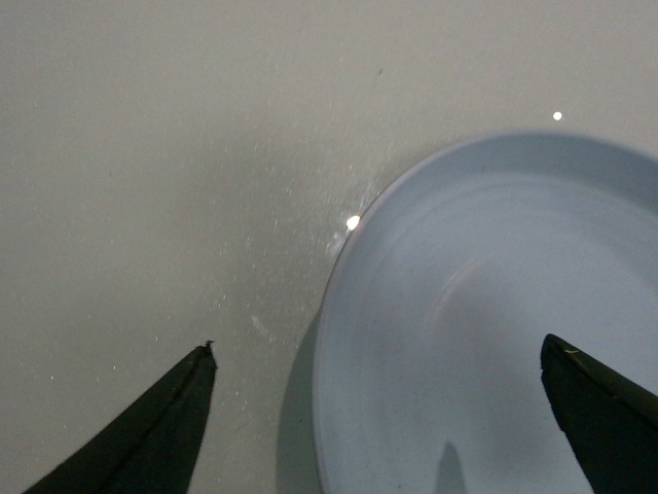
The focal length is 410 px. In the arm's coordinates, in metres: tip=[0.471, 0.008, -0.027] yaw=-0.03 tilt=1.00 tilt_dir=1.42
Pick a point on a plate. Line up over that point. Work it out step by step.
Plate: pixel (494, 309)
Where the gripper would land: (328, 372)
Error right in the image ≈ 0.066 m
Error up in the image ≈ 0.028 m
Image right, in the arm's axes = (cos(yaw), sin(yaw)) = (cos(-0.03), sin(-0.03)) = (1.000, -0.030)
Image up, in the arm's axes = (-sin(yaw), cos(yaw)) = (0.030, 1.000)
Move = error right * image right + error up * image up = 0.066 * (1.000, -0.030) + 0.028 * (0.030, 1.000) = (0.067, 0.026) m
Goal = tip + move = (0.471, 0.008) + (0.067, 0.026) = (0.538, 0.034) m
Distance to move = sqrt(0.067^2 + 0.026^2) = 0.072 m
Lined up already (within 0.02 m)? 0.072 >= 0.02, so no
